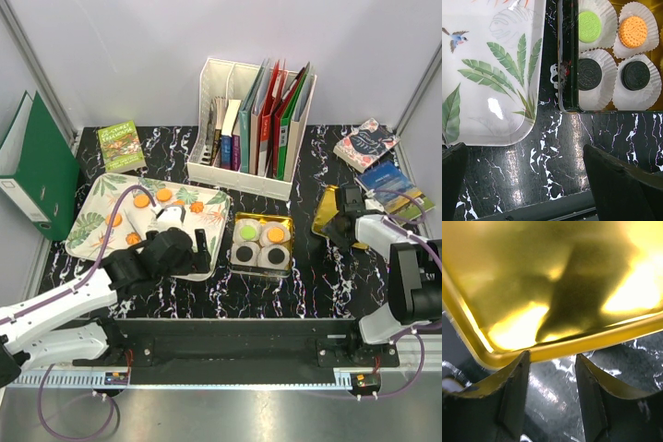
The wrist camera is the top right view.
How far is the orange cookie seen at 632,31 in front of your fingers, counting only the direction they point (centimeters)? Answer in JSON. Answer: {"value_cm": 22.3}
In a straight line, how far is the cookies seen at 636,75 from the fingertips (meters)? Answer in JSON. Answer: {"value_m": 0.251}
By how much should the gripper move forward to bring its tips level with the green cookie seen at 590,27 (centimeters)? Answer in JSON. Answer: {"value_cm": 21.2}
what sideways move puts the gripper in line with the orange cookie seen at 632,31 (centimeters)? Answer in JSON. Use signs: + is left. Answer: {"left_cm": -16.0}
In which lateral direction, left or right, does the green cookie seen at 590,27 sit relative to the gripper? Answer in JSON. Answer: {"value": "right"}
